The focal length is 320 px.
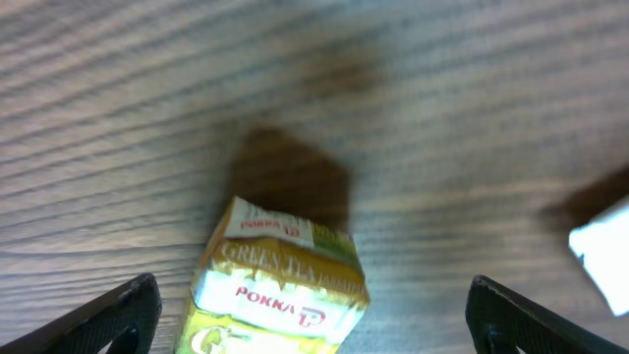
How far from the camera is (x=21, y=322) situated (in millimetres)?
169

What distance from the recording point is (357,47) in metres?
0.113

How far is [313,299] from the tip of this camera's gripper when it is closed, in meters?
0.004

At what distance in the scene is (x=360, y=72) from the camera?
116mm

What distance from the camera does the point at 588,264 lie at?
0.134 meters

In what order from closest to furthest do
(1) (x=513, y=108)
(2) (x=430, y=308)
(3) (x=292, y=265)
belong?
1. (3) (x=292, y=265)
2. (1) (x=513, y=108)
3. (2) (x=430, y=308)

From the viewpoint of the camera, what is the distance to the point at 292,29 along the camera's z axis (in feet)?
0.367

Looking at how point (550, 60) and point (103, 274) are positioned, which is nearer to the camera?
point (550, 60)

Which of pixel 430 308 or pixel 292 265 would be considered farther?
pixel 430 308

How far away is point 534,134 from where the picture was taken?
122 millimetres

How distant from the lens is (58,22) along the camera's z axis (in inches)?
4.47

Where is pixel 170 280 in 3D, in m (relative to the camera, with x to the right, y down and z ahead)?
(-0.069, 0.051, 0.155)

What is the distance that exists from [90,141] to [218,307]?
0.291ft

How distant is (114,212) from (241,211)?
2.70 inches

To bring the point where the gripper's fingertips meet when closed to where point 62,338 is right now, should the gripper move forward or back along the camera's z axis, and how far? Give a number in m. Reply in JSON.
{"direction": "back", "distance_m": 0.035}

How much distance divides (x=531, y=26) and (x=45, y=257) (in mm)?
228

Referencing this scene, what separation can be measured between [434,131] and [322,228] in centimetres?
5.8

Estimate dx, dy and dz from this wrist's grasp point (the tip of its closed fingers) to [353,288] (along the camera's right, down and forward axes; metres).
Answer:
(0.014, 0.001, 0.008)

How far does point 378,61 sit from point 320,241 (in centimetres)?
6.8

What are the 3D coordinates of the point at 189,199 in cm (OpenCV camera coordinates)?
(-5.3, 1.0, 13.8)

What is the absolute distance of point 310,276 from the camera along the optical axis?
98mm

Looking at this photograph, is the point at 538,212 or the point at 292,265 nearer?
the point at 292,265

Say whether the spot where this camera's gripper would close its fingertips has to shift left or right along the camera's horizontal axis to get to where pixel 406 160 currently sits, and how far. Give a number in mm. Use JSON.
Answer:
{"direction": "right", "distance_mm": 38}

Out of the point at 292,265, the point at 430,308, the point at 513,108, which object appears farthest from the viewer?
the point at 430,308

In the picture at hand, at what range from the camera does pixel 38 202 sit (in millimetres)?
141

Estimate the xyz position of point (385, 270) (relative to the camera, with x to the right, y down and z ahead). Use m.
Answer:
(0.034, 0.044, 0.148)

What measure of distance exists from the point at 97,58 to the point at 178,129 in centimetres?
3.8
